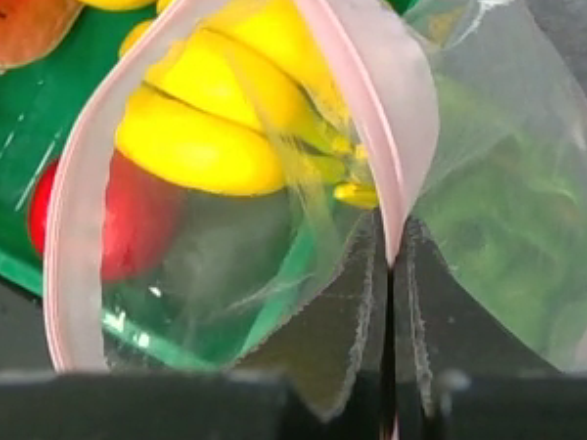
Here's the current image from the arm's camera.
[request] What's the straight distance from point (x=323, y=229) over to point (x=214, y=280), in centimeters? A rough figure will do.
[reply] About 7 cm.
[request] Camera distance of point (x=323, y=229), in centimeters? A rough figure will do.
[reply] About 39 cm.
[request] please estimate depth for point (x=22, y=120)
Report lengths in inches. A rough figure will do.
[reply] About 20 in.
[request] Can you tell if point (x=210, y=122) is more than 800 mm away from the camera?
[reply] No.
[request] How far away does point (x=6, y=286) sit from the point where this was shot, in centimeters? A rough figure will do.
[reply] About 49 cm.
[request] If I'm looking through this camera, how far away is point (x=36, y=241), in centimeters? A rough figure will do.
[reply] About 42 cm.
